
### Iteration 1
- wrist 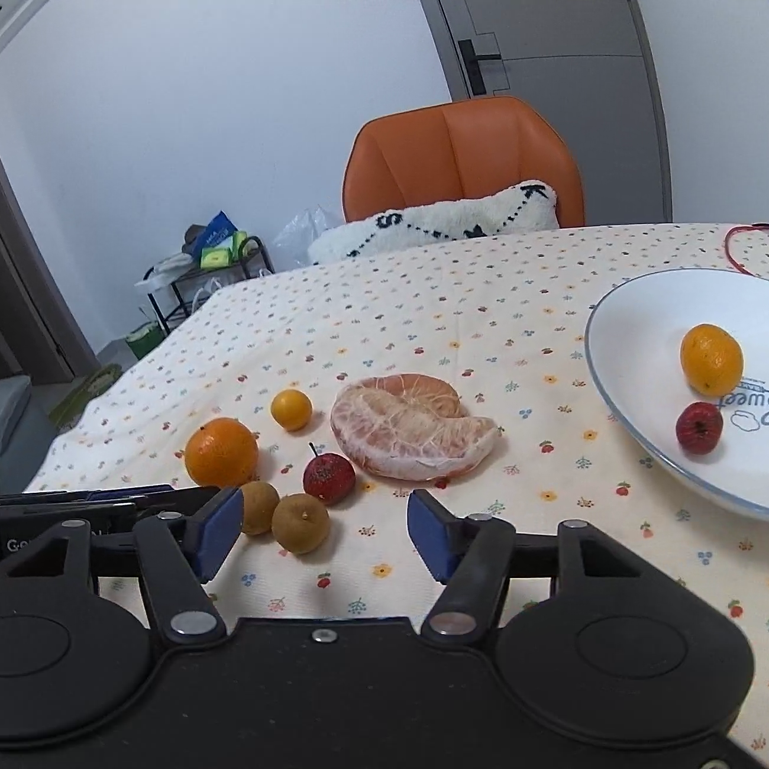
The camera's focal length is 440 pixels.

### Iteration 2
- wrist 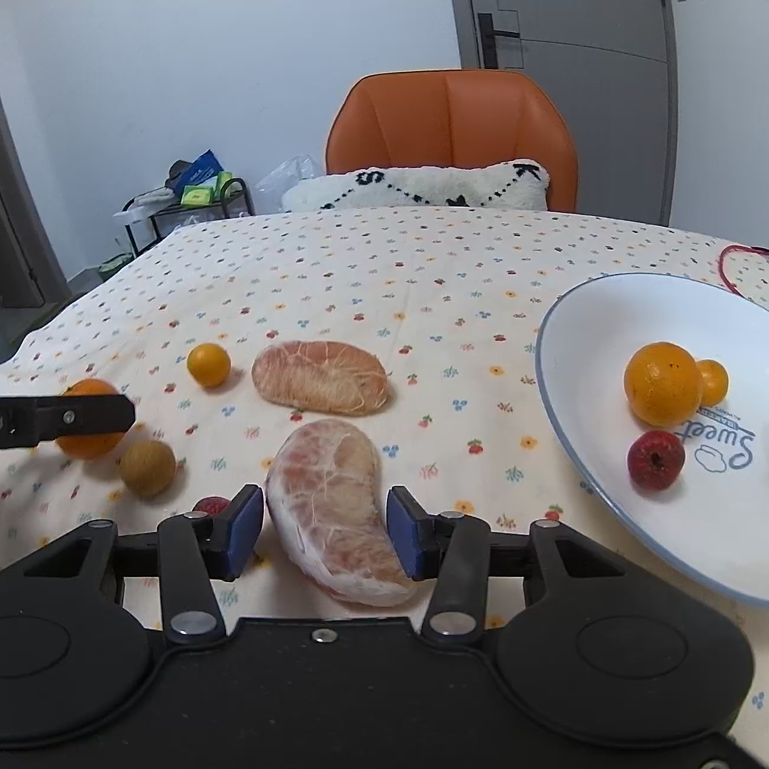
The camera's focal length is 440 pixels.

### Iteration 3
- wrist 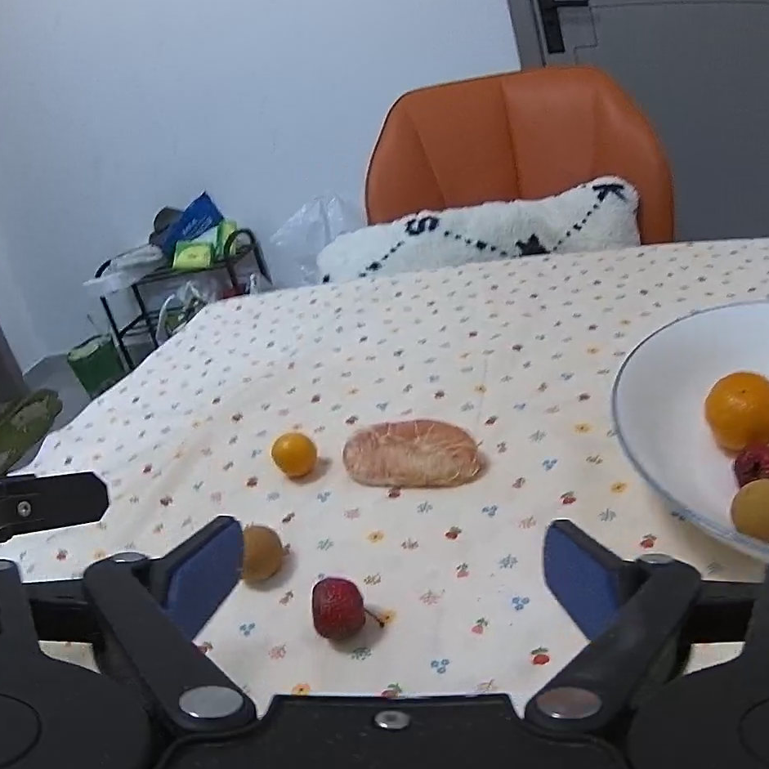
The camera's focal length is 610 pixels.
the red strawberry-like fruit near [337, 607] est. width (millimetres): 21
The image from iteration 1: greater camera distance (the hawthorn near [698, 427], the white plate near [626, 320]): white plate
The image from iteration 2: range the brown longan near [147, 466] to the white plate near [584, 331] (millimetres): 217
